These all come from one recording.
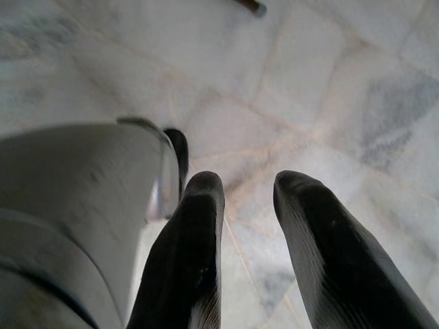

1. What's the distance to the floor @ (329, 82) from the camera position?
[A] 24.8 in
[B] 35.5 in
[A]
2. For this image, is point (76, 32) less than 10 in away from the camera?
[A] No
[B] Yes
[A]
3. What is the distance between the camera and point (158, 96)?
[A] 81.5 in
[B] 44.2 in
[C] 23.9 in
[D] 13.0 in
[C]
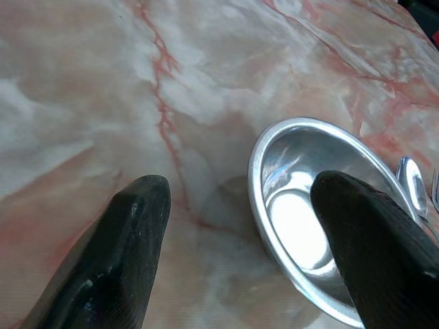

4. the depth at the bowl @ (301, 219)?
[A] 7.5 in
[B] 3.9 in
[A]
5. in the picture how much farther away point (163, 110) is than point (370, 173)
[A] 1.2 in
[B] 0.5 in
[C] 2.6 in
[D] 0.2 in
[A]
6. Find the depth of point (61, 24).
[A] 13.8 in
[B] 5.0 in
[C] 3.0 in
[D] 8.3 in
[D]
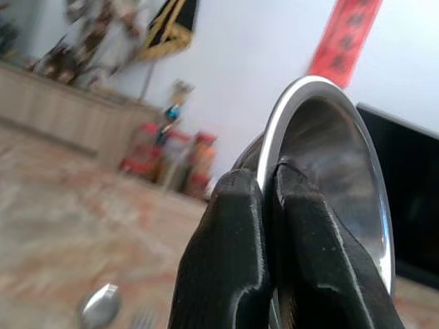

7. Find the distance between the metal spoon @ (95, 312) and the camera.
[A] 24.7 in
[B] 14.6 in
[B]
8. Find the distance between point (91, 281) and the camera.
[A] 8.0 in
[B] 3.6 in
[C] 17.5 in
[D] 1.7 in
[C]
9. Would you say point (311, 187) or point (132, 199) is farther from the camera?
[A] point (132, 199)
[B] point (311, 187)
[A]
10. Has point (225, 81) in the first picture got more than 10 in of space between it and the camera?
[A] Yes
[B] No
[A]
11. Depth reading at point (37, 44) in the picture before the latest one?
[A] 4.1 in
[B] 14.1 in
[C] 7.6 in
[C]
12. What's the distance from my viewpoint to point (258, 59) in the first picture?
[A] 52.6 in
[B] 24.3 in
[B]
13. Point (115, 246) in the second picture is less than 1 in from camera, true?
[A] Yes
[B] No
[B]
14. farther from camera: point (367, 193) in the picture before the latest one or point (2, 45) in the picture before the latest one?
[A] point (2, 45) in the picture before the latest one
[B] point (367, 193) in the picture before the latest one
[A]
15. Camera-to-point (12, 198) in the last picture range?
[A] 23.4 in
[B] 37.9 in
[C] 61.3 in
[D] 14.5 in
[A]
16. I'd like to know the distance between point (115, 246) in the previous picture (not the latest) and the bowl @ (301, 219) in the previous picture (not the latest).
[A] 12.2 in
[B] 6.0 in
[B]
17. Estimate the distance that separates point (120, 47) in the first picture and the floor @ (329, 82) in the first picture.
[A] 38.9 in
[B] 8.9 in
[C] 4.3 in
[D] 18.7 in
[D]
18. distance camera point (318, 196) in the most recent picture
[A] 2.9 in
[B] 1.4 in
[A]
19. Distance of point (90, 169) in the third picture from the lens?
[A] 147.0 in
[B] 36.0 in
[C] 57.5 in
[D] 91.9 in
[B]
